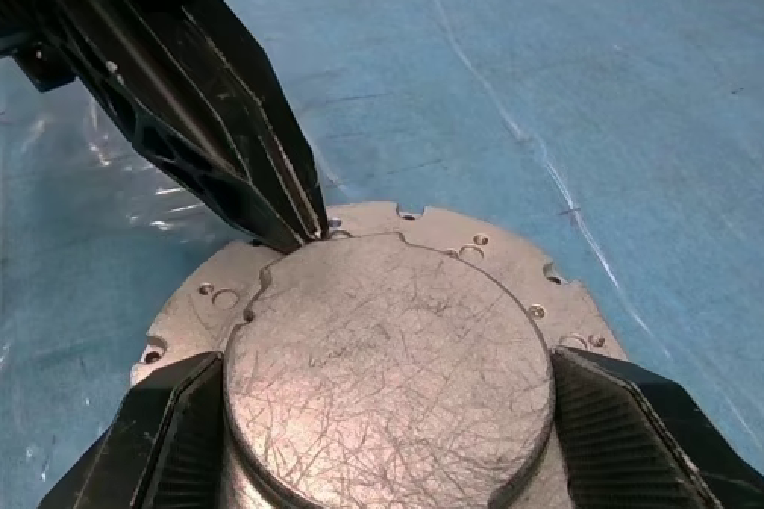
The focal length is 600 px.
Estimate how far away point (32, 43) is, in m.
0.13
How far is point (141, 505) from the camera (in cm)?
6.6
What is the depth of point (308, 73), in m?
0.23
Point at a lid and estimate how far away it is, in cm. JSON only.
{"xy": [387, 388], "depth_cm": 9.3}
